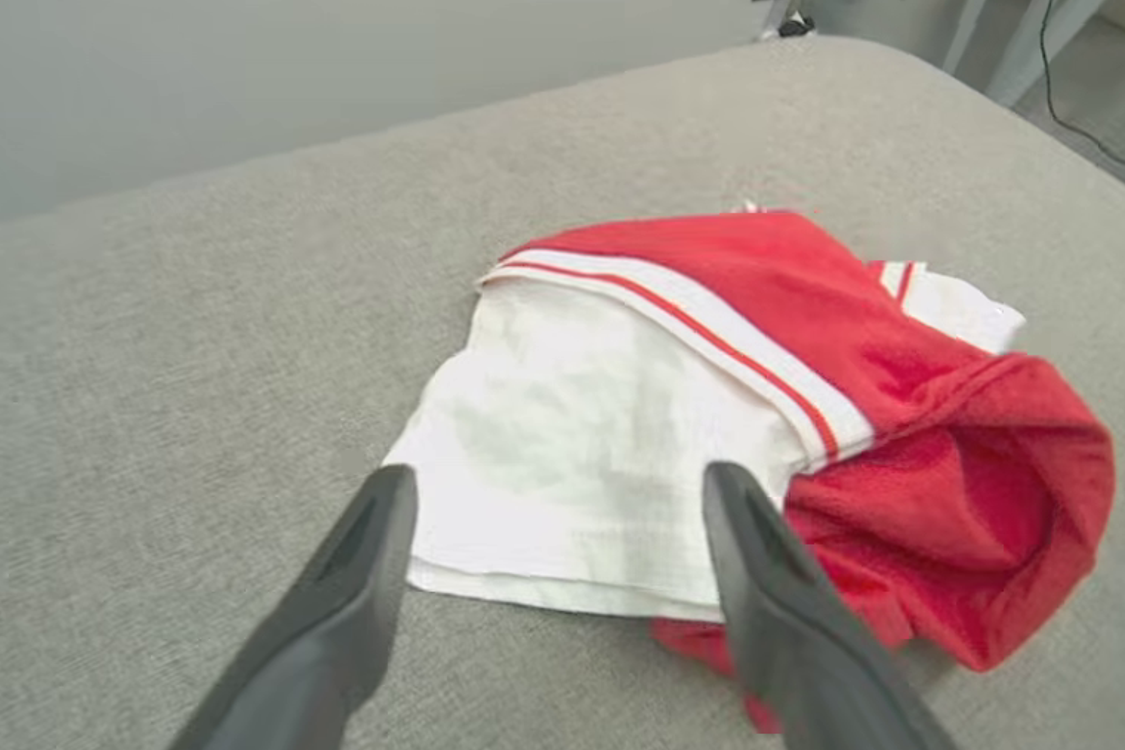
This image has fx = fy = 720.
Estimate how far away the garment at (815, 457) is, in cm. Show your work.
True span ≈ 18.7 cm
Edge pixels: (452, 358), (1100, 536)
Apparent span = √((1100 − 452)² + (536 − 358)²) = 672 px
Distance = focal length × true span / apparent span = 720 × 18.7 / 672 = 20.0 cm
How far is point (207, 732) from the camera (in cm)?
6.4
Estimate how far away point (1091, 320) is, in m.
0.346
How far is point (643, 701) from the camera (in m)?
0.199
